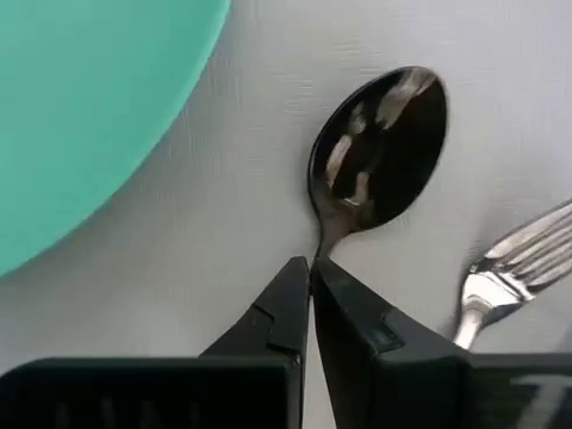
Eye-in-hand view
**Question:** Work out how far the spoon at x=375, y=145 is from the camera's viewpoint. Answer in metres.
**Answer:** 0.120 meters.

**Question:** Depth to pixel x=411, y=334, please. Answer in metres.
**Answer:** 0.066 meters.

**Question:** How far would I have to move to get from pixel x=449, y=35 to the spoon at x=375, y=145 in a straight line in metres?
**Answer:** 0.046 meters.

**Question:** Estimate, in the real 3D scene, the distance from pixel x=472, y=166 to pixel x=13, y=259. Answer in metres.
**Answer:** 0.142 meters.

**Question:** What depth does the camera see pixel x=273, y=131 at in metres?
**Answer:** 0.125 meters.

